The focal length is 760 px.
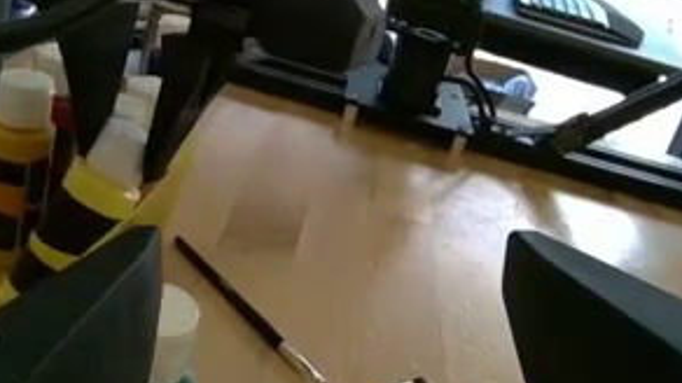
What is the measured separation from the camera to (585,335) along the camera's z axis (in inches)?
3.51

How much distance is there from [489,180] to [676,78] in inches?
7.97

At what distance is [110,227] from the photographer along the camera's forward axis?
330 millimetres

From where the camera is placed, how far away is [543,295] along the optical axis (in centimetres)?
9.9

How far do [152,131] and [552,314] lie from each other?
0.25 m

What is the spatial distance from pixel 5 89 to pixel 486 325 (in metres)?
0.31

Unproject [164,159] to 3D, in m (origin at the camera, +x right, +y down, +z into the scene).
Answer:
(-0.077, -0.014, 0.325)

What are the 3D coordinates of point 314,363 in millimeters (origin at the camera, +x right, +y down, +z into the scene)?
(-15, 86, 391)

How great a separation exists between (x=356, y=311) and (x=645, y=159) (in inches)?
19.01

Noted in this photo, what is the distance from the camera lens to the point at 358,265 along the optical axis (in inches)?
19.38

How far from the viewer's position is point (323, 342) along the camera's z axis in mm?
409

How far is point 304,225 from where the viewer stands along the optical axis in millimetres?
520

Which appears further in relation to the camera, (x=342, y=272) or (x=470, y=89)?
(x=470, y=89)

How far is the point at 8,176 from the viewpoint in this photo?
355 mm

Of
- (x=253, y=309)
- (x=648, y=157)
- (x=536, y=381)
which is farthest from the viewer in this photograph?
(x=648, y=157)

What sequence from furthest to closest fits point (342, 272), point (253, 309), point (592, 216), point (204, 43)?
point (592, 216) → point (342, 272) → point (253, 309) → point (204, 43)

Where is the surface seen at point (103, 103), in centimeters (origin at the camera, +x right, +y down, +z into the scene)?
(-10.4, -3.8, 31.9)

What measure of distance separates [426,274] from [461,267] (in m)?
0.03

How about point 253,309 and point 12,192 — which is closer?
point 12,192

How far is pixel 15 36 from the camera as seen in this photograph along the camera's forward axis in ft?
0.65

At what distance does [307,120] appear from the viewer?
0.71m

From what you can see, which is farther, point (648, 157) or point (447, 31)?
point (648, 157)

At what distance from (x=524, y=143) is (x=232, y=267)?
0.40 metres
